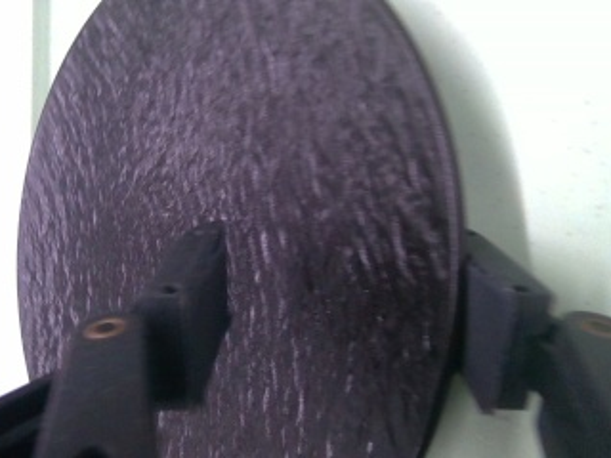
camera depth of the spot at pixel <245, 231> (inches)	4.4
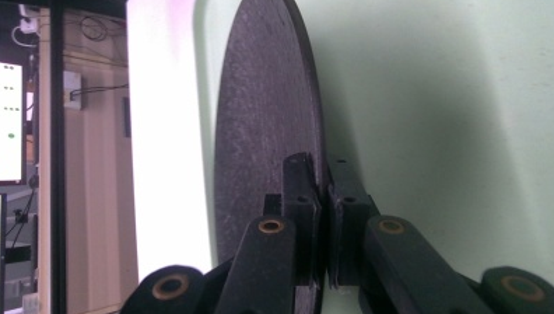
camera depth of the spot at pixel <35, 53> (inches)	63.3
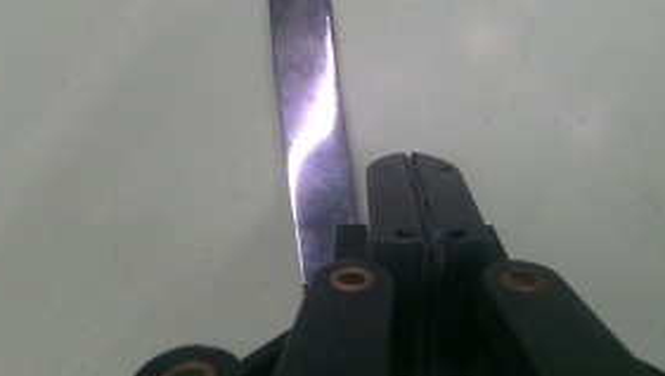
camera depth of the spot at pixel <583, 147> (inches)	4.6
